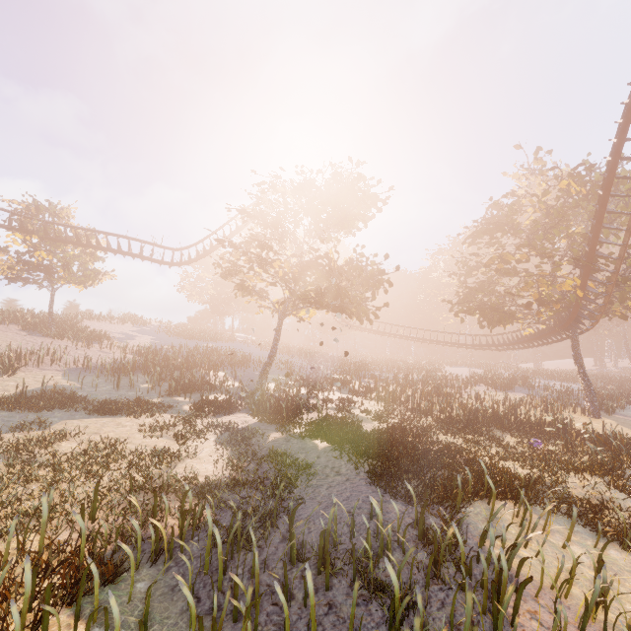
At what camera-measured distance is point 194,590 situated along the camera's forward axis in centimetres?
520

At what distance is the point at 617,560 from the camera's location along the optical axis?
805 centimetres

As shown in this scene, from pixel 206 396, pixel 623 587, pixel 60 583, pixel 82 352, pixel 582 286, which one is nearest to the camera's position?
pixel 60 583

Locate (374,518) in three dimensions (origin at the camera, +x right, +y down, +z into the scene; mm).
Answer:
(1448, 5002, 7789)

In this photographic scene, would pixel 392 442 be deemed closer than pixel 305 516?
No

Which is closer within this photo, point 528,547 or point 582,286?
point 528,547

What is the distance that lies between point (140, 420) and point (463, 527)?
13120mm

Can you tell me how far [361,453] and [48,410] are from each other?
45.0ft

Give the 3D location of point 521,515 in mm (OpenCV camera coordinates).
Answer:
(5910, 5740, 9070)

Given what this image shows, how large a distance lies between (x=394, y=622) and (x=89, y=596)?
4763 mm

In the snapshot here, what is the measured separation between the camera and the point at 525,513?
8375mm

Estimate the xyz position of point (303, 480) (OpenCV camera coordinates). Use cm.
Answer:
(-38, 504, 962)

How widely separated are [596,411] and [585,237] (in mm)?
12737

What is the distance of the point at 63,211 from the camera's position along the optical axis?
30.5 metres

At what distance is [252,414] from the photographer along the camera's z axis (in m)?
16.2

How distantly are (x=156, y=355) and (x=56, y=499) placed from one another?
18.3 metres

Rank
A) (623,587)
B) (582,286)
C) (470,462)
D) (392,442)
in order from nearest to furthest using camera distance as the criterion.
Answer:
(623,587), (470,462), (392,442), (582,286)

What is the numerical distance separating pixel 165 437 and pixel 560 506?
1360cm

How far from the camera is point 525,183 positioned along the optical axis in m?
28.9

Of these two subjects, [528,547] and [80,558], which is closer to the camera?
[80,558]

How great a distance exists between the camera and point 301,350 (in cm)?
4247

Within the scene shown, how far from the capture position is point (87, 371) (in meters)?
21.0

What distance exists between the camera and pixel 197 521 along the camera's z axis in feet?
23.5
